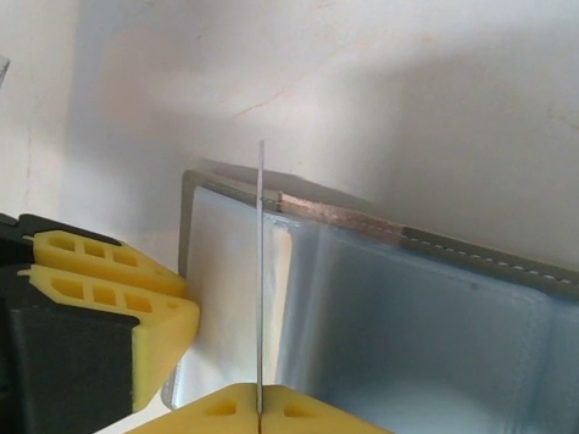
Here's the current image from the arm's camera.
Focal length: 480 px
quick check: pixel column 540, row 405 or pixel column 134, row 109 closer to cam?
pixel column 540, row 405
Distance of pixel column 389, row 103 from the lens?
13.3 centimetres
Is pixel column 95, row 45 or is pixel column 35, row 276 the farther one from the camera?
pixel column 95, row 45
What's the difference between how far pixel column 59, row 107 is and how far pixel column 527, row 300 is from the camera?
22.2 centimetres
